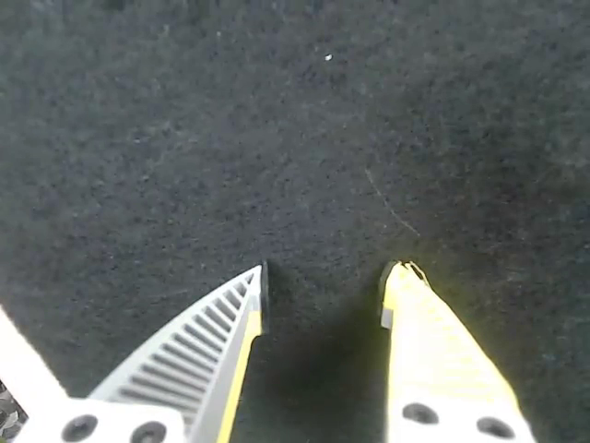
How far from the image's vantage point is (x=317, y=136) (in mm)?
129

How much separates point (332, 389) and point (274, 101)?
0.110m

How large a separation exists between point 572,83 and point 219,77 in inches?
4.02

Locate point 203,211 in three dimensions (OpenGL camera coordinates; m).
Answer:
(-0.027, 0.001, -0.140)

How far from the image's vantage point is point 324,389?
0.162 metres

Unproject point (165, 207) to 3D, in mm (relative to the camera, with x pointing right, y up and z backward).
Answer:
(-40, 3, -140)

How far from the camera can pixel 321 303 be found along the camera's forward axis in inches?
5.87

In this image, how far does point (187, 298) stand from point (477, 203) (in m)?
0.103

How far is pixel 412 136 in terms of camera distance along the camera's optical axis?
12.8cm

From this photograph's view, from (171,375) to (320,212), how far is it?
0.071 metres

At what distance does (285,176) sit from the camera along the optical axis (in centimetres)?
13.4

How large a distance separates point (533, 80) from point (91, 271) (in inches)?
6.07

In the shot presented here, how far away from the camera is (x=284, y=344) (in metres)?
0.156

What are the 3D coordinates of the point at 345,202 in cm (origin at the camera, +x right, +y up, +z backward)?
(2.0, 0.4, -13.6)

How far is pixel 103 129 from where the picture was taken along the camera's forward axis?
13.2cm

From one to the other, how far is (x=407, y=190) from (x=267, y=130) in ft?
0.157

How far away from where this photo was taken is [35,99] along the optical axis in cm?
13.0

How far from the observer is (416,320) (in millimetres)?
106
